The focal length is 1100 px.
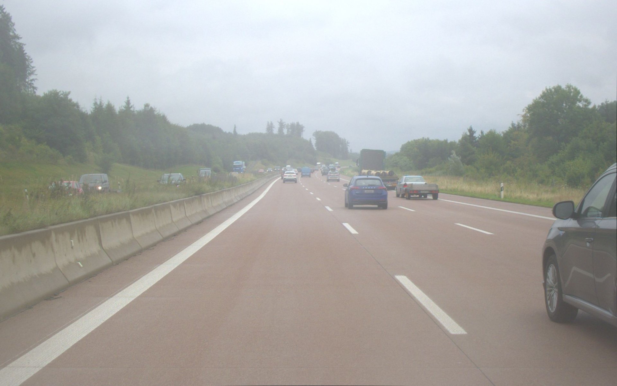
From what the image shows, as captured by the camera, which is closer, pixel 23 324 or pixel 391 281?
pixel 23 324

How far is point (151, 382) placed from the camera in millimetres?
8196

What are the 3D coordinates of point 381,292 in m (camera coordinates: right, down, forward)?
(0.99, 1.34, 14.38)

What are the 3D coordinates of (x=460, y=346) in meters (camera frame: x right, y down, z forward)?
(1.39, 1.41, 9.94)

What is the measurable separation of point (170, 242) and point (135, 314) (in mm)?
12439

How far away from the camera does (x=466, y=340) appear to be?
10.2 meters

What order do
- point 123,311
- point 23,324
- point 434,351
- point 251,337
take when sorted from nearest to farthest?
point 434,351 < point 251,337 < point 23,324 < point 123,311

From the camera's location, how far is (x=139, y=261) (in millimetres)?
19162

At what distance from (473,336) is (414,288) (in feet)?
14.2

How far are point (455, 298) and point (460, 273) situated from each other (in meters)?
3.64

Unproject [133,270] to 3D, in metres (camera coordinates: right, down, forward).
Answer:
(-2.77, 1.29, 17.67)

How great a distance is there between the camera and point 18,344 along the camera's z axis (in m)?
9.92

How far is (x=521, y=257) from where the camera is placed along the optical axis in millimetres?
20664

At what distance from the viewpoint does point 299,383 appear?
8.21 meters

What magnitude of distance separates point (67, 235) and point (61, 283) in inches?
43.3

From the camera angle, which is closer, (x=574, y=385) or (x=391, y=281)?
(x=574, y=385)

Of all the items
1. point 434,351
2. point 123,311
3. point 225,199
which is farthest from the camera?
point 225,199

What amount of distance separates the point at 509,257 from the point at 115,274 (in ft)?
25.2

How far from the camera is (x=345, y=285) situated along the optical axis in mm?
15249

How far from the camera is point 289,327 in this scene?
1102 centimetres

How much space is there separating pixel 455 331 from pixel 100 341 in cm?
342

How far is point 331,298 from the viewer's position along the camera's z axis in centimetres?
1357
